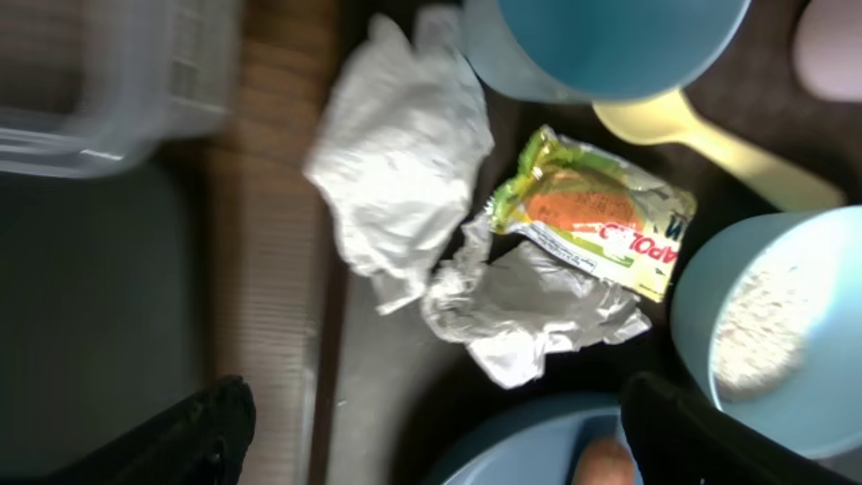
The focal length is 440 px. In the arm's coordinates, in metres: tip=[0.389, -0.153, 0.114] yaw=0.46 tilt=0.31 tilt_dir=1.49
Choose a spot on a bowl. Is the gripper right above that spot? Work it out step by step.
Bowl: pixel (806, 415)
Where the gripper would land: (397, 285)
Offset right in the image ≈ 0.207 m
Offset up in the image ≈ -0.075 m
Image right, in the arm's axes = (cos(yaw), sin(yaw)) = (cos(0.46), sin(0.46)) = (0.896, 0.444)
Image up, in the arm's axes = (-sin(yaw), cos(yaw)) = (-0.444, 0.896)
Move = offset right · image right + offset up · image up = 0.207 · (0.896, 0.444) + (-0.075) · (-0.444, 0.896) = (0.219, 0.025) m
Target = tip + move = (0.389, -0.153) + (0.219, 0.025) = (0.608, -0.128) m
Length of the move = √(0.219² + 0.025²) = 0.220 m
Lined up (within 0.02 m)? 0.220 ≥ 0.02, so no
